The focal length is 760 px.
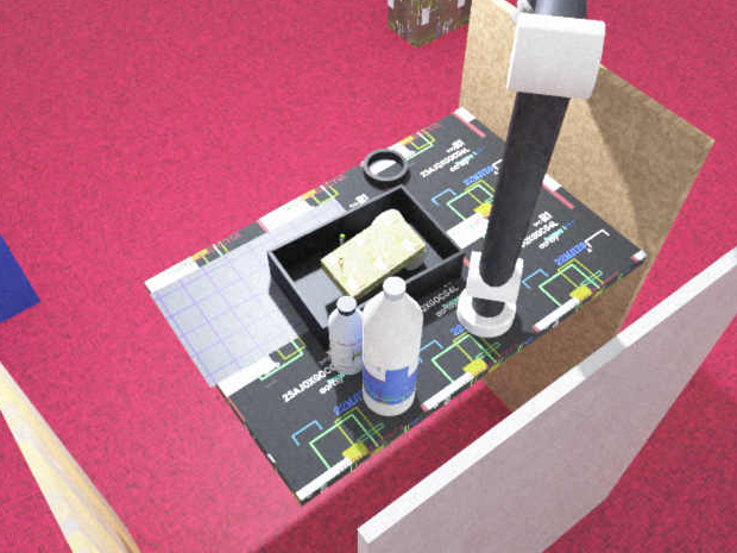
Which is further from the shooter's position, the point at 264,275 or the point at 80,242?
the point at 80,242

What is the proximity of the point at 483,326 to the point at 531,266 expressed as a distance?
193 millimetres

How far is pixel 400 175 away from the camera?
5.140 ft

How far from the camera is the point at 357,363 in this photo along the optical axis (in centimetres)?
129.5

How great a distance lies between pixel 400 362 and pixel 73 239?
6.301ft

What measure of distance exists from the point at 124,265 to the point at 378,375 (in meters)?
1.694

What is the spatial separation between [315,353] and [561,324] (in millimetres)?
744

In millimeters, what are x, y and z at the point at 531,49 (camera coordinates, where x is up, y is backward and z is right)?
(224, -762, 161)

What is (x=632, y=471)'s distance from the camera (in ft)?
7.189

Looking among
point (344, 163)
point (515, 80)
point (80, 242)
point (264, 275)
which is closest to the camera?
point (515, 80)

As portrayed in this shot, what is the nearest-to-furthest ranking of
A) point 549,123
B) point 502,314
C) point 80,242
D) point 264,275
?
point 549,123 → point 502,314 → point 264,275 → point 80,242

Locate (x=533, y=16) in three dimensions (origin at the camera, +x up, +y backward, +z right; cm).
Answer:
(26.3, -78.0, 16.6)

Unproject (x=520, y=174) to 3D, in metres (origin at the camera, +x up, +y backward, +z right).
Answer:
(0.126, -0.952, 0.187)

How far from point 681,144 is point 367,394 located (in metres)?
0.659

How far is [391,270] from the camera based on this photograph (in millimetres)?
1348

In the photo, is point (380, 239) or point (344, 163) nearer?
point (380, 239)

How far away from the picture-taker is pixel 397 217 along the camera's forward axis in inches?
54.53

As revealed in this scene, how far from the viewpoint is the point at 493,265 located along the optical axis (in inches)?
47.15

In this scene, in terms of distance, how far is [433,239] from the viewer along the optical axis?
145.9 centimetres

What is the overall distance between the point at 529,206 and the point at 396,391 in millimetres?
370

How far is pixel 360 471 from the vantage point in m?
2.182

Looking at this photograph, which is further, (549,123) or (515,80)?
(549,123)

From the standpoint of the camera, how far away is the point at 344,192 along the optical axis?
157.2 cm
